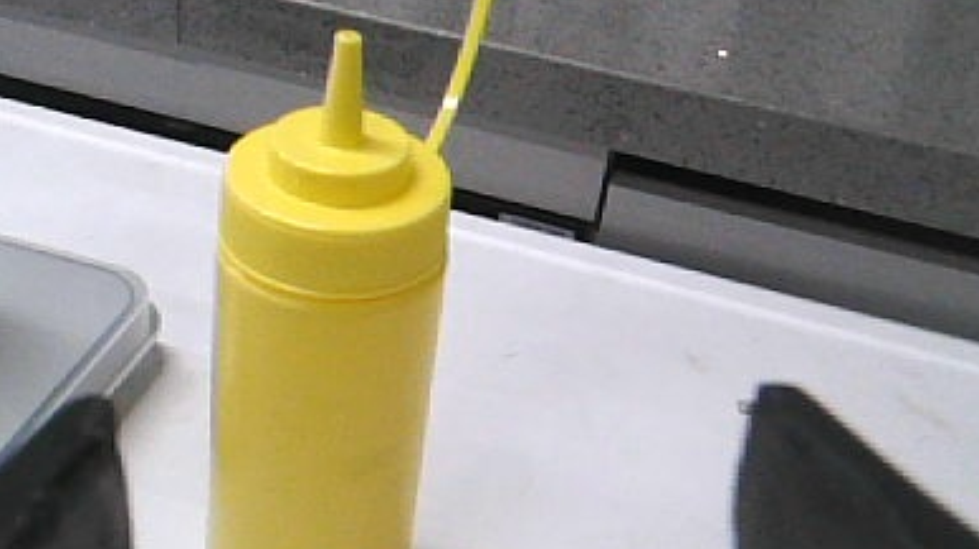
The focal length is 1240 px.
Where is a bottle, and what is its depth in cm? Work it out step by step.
Pixel: (332, 216)
Opposite edges: (219, 263), (440, 303)
Size in the image = √((440 − 219)² + (303 − 263)²) = 225 px
True size ≈ 6.0 cm
Depth = focal length × true size / size in the image = 1240 × 6.0 / 225 = 33.1 cm
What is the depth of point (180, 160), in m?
0.65
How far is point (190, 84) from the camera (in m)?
0.65
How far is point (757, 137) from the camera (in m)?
0.56
